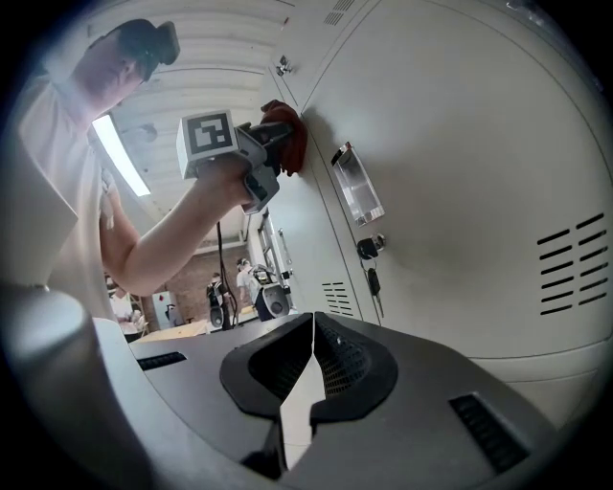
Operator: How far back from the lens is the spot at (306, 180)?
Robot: About 25.1 cm.
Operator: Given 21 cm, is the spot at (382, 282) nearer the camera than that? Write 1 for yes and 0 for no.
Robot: 1
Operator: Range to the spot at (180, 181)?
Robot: About 165.2 cm.
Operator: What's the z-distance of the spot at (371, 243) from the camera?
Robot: About 14.1 cm.
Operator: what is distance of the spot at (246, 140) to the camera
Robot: About 15.7 cm.
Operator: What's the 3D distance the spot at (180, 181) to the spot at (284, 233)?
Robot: About 243.8 cm.
